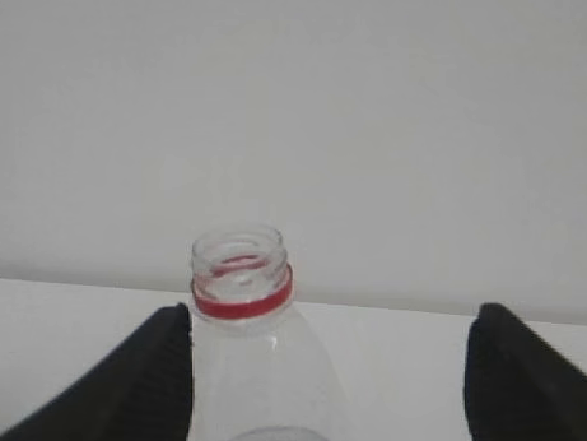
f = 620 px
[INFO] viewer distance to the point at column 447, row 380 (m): 0.454
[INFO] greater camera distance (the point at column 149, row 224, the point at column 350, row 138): point at column 149, row 224
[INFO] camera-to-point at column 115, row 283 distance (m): 0.627
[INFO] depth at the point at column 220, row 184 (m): 0.543
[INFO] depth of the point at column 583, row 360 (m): 0.457
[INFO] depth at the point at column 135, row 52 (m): 0.505
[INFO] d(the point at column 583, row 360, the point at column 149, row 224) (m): 0.381
